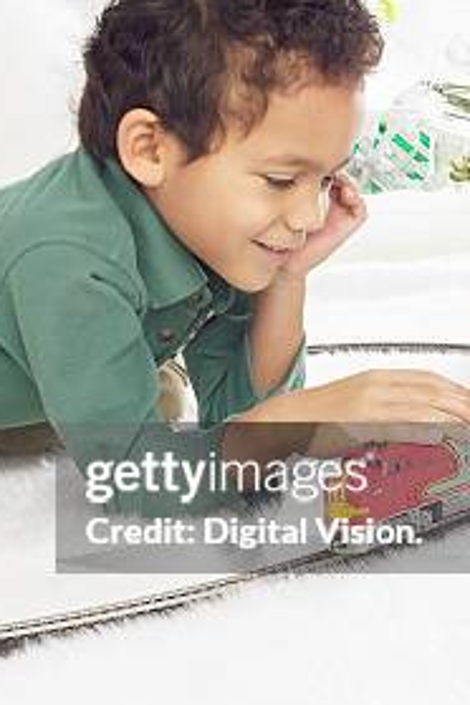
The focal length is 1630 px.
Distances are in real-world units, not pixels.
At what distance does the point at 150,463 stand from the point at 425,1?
67.1 inches

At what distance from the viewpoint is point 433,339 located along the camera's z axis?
1.68m

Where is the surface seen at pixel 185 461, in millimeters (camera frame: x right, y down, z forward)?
(-32, 70, 1060)

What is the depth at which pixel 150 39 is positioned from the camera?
3.59 ft

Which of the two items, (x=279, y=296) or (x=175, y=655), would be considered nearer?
(x=175, y=655)

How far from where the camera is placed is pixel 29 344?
1.06 meters

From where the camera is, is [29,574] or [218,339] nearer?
[29,574]

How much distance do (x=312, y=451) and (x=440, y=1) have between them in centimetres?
162

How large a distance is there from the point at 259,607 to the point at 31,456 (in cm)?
49

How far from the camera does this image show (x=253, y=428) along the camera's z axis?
3.65ft

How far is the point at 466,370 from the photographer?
4.69ft

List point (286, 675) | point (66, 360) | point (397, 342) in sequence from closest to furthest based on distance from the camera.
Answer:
point (286, 675)
point (66, 360)
point (397, 342)

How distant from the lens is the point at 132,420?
3.43 feet

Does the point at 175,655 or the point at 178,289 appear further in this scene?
the point at 178,289

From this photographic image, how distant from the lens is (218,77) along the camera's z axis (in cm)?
106

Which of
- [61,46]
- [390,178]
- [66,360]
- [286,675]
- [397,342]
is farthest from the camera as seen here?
[61,46]

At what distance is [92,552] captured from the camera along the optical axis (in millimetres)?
1082

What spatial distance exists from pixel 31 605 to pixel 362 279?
107 centimetres

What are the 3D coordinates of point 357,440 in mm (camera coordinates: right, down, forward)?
(79, 57, 1063)

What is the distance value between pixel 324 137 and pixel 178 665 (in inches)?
14.6

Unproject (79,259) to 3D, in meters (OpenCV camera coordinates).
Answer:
(-0.10, -0.06, 1.05)

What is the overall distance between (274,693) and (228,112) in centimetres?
40

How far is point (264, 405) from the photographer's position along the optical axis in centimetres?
109
